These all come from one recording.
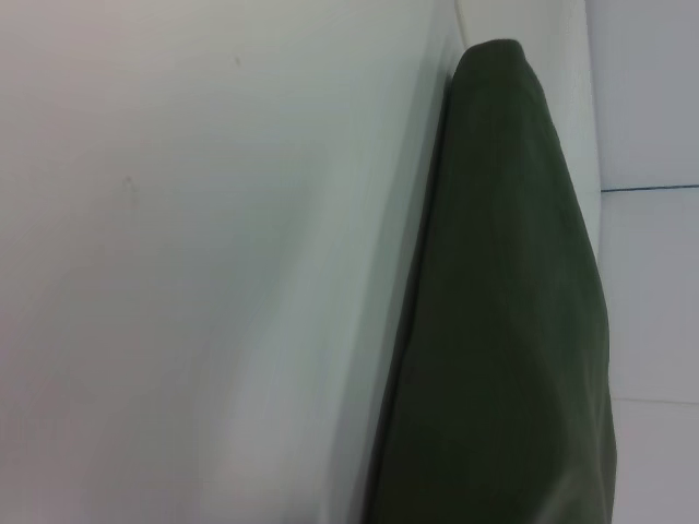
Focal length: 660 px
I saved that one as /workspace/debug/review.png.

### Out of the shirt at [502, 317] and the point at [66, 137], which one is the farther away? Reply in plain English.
I think the shirt at [502, 317].

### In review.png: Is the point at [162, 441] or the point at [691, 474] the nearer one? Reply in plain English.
I'd say the point at [162, 441].

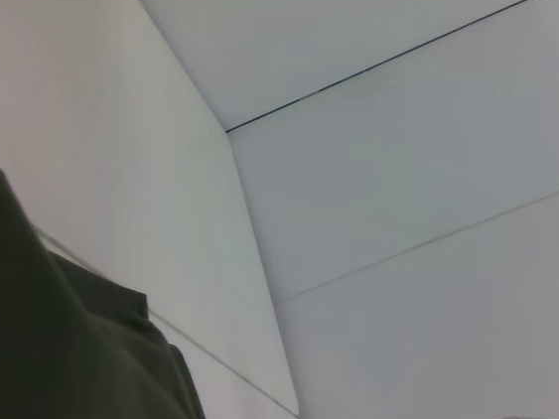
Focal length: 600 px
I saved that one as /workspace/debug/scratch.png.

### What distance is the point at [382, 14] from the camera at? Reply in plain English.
Looks like 1060 millimeters.

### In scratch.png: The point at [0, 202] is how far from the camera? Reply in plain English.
Approximately 374 millimeters.

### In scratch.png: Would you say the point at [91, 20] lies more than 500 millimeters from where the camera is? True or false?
True

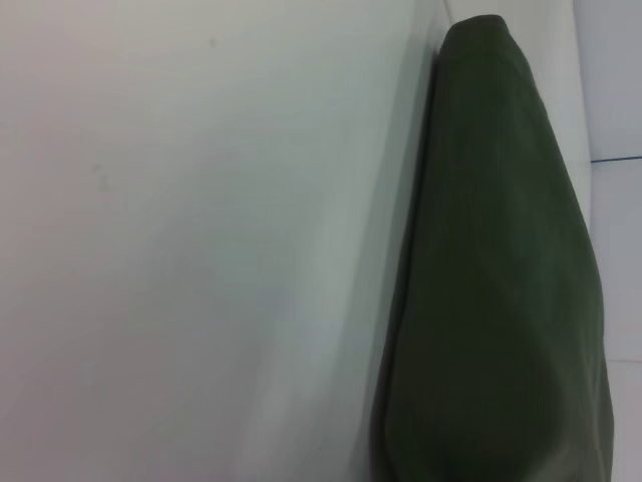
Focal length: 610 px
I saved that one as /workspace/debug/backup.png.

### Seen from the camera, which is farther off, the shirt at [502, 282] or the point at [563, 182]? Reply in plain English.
The point at [563, 182] is farther.

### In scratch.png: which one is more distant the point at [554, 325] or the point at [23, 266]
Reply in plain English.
My answer is the point at [554, 325].

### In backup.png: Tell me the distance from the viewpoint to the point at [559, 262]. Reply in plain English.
It's roughly 227 millimeters from the lens.

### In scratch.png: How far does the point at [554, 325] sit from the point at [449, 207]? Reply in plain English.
Around 236 millimeters.

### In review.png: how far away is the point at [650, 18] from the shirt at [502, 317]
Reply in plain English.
They're about 826 millimeters apart.

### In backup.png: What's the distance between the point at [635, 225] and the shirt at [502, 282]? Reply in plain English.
It comes to 898 millimeters.

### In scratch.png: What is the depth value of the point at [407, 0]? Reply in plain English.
That's 1049 millimeters.

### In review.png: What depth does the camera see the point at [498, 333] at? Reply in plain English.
I'd say 212 millimeters.

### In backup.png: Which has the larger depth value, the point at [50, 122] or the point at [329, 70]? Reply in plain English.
I'd go with the point at [329, 70].

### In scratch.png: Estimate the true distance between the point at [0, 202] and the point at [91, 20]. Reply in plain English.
It comes to 367 millimeters.

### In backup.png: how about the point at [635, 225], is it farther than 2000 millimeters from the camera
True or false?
False

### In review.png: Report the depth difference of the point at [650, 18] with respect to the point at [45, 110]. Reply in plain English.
It's 777 millimeters deeper.

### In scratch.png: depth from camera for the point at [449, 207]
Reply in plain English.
I'd estimate 972 millimeters.

